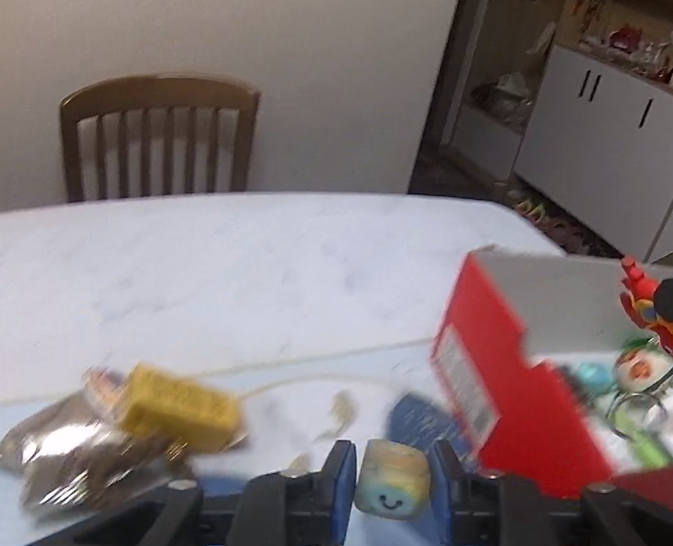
> In this image, is the open red box at pixel (502, 405) over 30 inches away from the camera? Answer in JSON.
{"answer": false}
> Length of the straight line joining the worktop at pixel (133, 276) and the open red box at pixel (502, 405) (inches)? Answer in JSON.
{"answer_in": 13.9}
> Point (363, 223) or the worktop at pixel (133, 276): which one is nearer the camera? Answer in JSON.
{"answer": "worktop at pixel (133, 276)"}
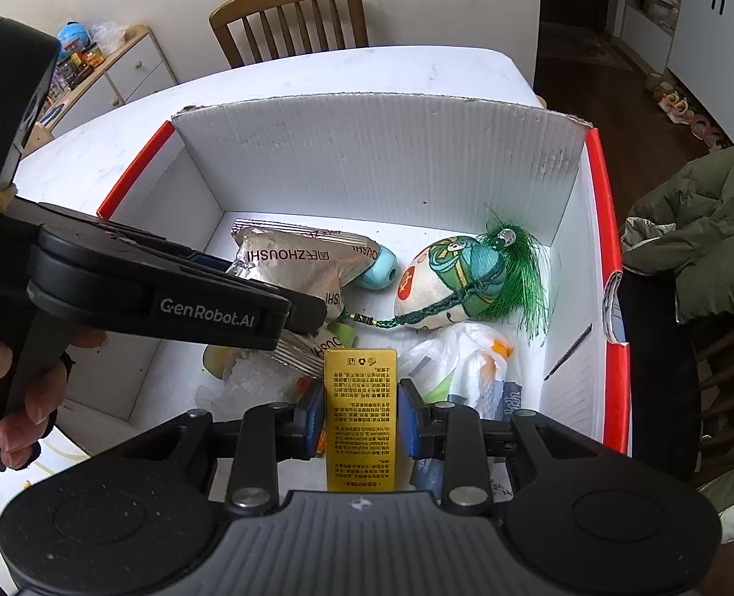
> In this image, is the green tassel at pixel (462, 281) over 4 inches away from the camera? Answer in JSON.
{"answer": true}
> Length of the straight line joining the white cardboard box at pixel (378, 162) and the crinkled silver snack bag at pixel (289, 267) (inches)? Answer in JSON.
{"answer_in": 3.5}
> The flat yellow box at pixel (360, 414) or the wooden chair at pixel (289, 14): which one is nearer the camera? Answer in JSON.
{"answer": "flat yellow box"}
